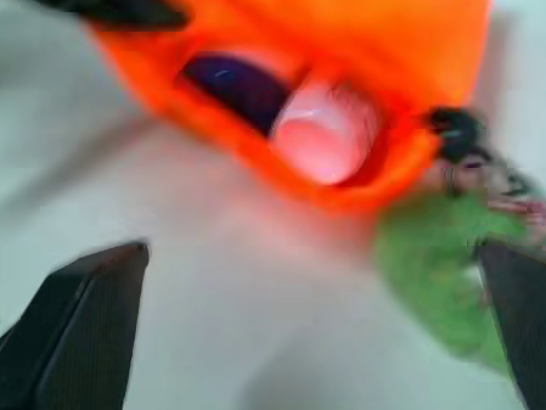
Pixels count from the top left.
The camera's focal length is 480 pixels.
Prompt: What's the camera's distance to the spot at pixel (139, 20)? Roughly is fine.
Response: 0.18m.

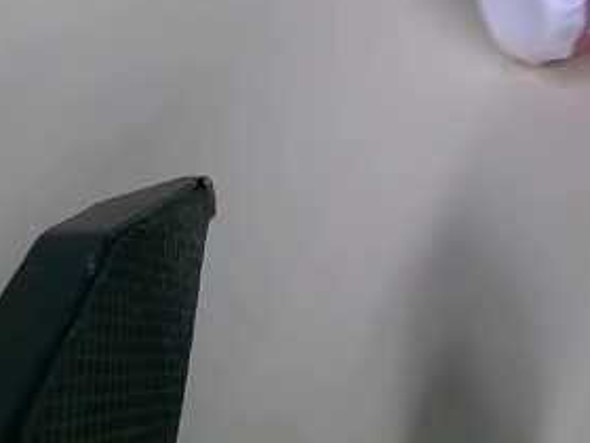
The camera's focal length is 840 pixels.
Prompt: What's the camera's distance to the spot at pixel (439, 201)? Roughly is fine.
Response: 0.18m.

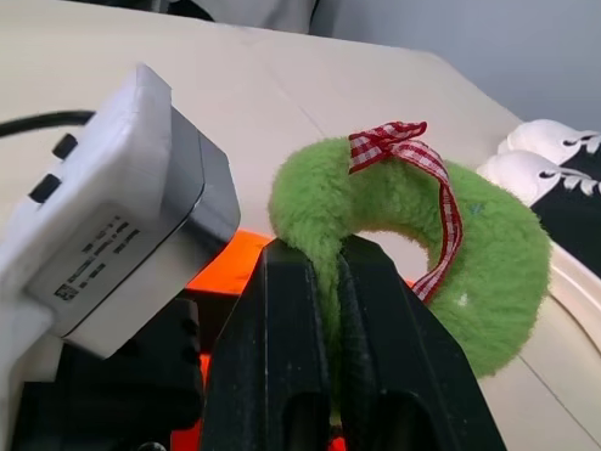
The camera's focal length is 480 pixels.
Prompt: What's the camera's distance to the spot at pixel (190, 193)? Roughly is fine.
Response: 0.08m.

